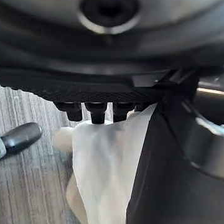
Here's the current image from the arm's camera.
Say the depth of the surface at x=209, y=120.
~4.9 cm.
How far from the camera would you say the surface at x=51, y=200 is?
~54.0 cm.
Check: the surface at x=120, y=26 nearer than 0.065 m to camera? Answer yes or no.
Yes.
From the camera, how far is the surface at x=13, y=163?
~54.4 cm.
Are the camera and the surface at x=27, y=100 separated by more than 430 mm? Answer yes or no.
Yes.
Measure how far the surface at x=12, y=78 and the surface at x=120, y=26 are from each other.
~3.8 cm.
